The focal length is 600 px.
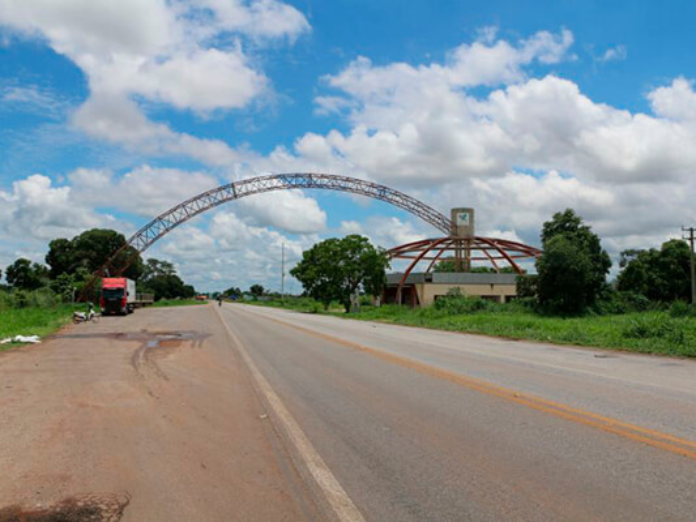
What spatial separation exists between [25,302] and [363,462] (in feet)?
185

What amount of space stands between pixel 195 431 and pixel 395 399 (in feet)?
10.6

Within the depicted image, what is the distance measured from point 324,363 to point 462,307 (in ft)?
110

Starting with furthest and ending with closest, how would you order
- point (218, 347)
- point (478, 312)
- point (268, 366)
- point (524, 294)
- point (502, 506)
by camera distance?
point (524, 294)
point (478, 312)
point (218, 347)
point (268, 366)
point (502, 506)

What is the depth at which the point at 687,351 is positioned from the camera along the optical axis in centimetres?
1756

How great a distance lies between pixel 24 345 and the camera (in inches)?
802

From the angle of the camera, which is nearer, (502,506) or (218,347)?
(502,506)

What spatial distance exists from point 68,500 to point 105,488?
350 mm

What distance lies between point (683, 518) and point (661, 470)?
1.16m

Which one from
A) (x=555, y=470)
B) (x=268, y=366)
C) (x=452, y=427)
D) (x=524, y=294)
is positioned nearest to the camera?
(x=555, y=470)

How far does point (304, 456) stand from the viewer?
20.5ft

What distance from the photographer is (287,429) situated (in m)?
7.48

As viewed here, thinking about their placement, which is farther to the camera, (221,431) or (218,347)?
(218,347)

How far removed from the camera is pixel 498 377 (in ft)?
38.6

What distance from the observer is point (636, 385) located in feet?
35.4

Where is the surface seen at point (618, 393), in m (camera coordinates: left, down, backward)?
(-4.43, 2.17, -9.77)

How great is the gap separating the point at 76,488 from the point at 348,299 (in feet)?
221

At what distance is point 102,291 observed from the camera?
5226cm

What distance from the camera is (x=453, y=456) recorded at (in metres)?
6.05

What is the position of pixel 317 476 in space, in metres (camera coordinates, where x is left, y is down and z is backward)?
(0.28, 2.00, -5.52)

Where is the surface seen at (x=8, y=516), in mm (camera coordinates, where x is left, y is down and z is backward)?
(2612, 1965, -4598)

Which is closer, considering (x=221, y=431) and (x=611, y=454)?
(x=611, y=454)

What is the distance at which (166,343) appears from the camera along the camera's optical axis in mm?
21162
